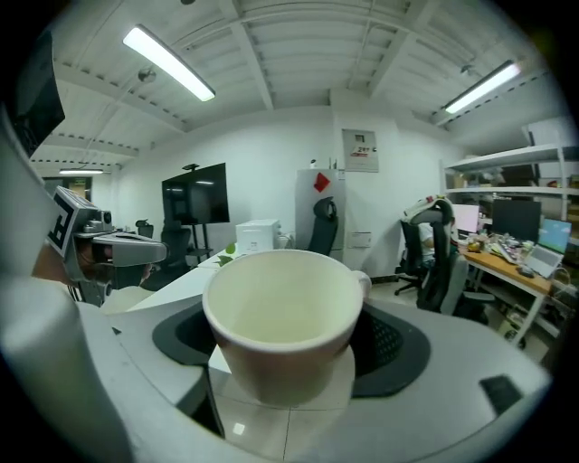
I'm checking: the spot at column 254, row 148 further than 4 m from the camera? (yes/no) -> No
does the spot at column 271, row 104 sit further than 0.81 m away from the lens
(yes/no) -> Yes
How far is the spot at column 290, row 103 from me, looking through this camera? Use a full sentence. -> In camera coordinates, the spot at column 290, row 103 has a depth of 1.69 m.
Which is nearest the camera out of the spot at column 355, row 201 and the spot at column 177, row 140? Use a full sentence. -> Of the spot at column 355, row 201 and the spot at column 177, row 140, the camera is closer to the spot at column 355, row 201.
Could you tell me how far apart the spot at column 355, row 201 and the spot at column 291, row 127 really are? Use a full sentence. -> Measured in 3D, the distance from the spot at column 355, row 201 to the spot at column 291, row 127 is 1.41 m.
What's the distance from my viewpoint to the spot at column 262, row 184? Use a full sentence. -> The camera's distance to the spot at column 262, row 184 comes out to 1.95 m.
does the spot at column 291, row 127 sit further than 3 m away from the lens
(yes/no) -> No
